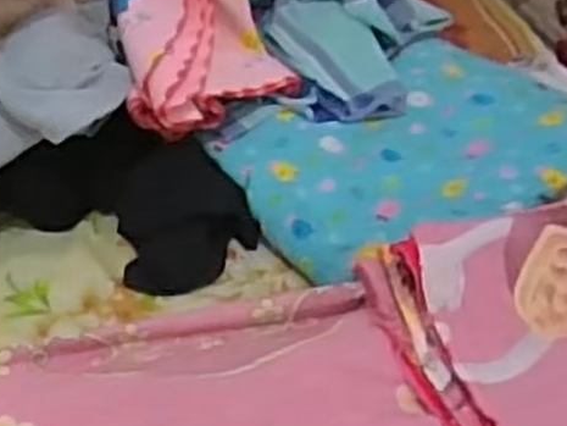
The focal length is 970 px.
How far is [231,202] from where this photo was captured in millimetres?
815

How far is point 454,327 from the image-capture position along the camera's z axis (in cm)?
68.9

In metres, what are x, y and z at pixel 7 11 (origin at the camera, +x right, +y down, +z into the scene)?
(-0.240, -0.178, 0.824)

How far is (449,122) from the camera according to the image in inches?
33.84

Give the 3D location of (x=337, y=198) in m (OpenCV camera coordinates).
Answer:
(0.040, -0.012, 0.790)

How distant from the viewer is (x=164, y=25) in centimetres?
81.6

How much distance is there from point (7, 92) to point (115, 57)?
14.7 centimetres

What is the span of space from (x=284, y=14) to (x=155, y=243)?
0.293 metres

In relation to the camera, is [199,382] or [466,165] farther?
[466,165]

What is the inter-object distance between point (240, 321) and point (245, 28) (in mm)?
300

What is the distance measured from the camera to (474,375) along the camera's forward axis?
26.64 inches

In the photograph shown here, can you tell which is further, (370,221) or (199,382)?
(370,221)

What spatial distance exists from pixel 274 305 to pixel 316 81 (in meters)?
0.252

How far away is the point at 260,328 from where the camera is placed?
713 mm

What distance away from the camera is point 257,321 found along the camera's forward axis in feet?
2.328

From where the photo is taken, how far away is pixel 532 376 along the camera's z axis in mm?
680

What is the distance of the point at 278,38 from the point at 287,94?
9.2 centimetres

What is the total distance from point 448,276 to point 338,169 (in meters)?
0.148

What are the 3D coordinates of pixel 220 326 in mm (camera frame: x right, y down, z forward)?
(-47, 82, 704)

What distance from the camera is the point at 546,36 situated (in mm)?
1137
